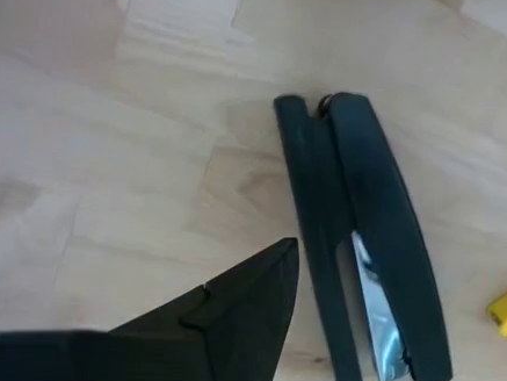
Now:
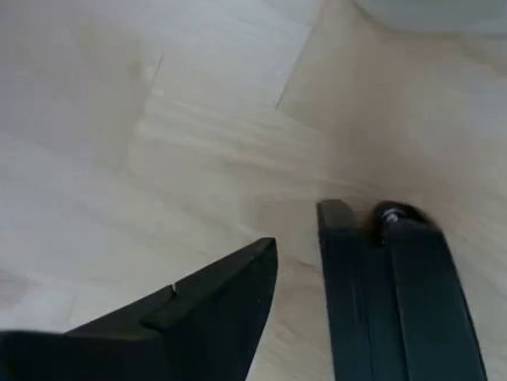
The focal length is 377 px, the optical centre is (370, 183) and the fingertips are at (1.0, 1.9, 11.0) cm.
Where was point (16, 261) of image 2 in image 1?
[22, 170]
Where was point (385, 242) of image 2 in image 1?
[329, 120]
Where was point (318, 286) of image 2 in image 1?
[282, 173]
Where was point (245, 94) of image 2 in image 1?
[204, 15]
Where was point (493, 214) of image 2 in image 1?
[411, 101]
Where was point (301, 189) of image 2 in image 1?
[259, 92]
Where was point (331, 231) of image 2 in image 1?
[288, 122]
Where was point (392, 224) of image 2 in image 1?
[332, 102]
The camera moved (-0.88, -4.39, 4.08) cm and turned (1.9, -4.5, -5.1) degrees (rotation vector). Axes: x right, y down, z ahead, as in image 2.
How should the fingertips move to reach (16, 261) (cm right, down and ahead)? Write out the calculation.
In image 1: (22, 170)
Lens distortion: small
Corrected for the turn = (22, 170) rotated by (-1.9, 4.5, 5.1) degrees = (76, 155)
Parallax in y = 155 − 261 = -106 px
Pixels from centre = 155 − 183 = -28 px
Depth = (focal length × move down − pixels from centre × move ahead) / parallax = (377 × (-4.39) − (-28) × 4.08) / (-106) = (-1655.03 − (-114.24)) / (-106) = -1540.79 / (-106) = 14.5 cm
Right of the camera ≈ -13.8 cm
Down from the camera ≈ 3.1 cm
Offset = (right, down, depth) − fingertips = (-13.8, 3.1, 14.5) − (1.0, 1.9, 11.0) = (-14.8, 1.2, 3.5) cm
Between the fingers? no
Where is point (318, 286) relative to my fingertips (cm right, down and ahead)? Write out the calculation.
In image 1: (282, 173)
Lens distortion: small
Corrected for the turn = (282, 173) rotated by (-1.9, 4.5, 5.1) degrees = (313, 179)
Parallax in y = 179 − 286 = -107 px
Pixels from centre = 179 − 183 = -4 px
Depth = (focal length × move down − pixels from centre × move ahead) / parallax = (377 × (-4.39) − (-4) × 4.08) / (-107) = (-1655.03 − (-16.32)) / (-107) = -1638.71 / (-107) = 15.3 cm
Right of the camera = (x − centre x) × depth / focal length = (318 − 370) × 15.3 / 377 = -2.1 cm
Down from the camera = (y − centre y) × depth / focal length = (286 − 183) × 15.3 / 377 = 4.2 cm
Offset = (right, down, depth) − fingertips = (-2.1, 4.2, 15.3) − (1.0, 1.9, 11.0) = (-3.1, 2.3, 4.3) cm
Between the fingers? no
